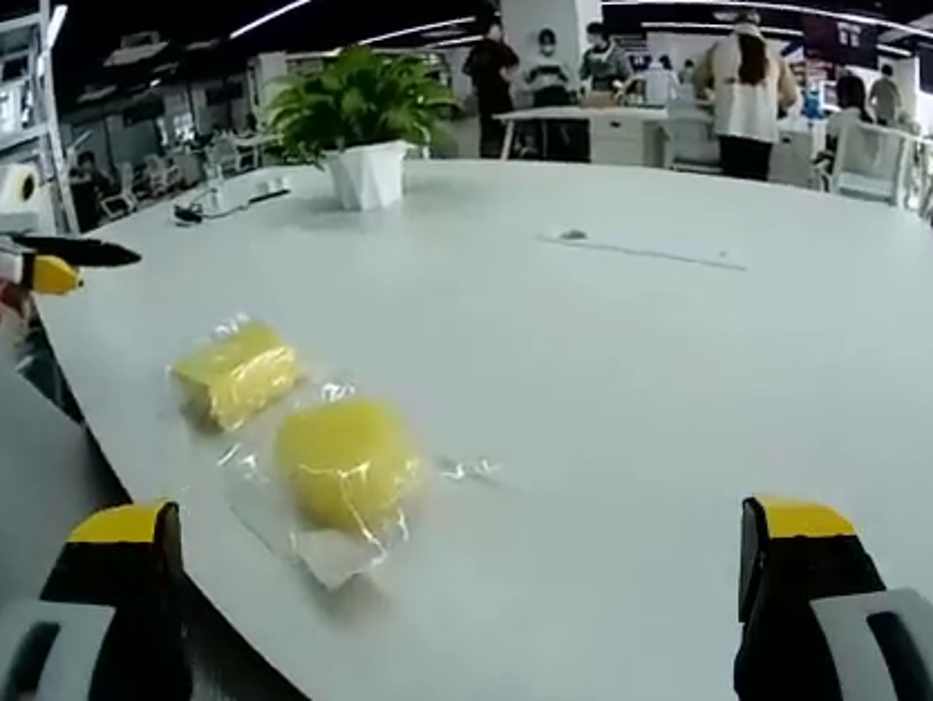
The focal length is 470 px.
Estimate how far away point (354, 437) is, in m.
0.250
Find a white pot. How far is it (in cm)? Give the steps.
Pixel: (365, 173)
Edge pixels: (334, 182), (401, 173)
Span in the image = sqrt((401 - 334)**2 + (182 - 173)**2) = 68 px
Real span ~ 13.3 cm
Depth = focal length * real span / span in the image = 470 * 13.3 / 68 = 91.9 cm
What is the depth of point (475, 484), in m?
0.264
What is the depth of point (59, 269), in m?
0.247
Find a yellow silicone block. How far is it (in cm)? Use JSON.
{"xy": [347, 460], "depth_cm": 23.5}
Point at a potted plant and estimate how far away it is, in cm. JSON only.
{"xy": [352, 117], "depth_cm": 79.2}
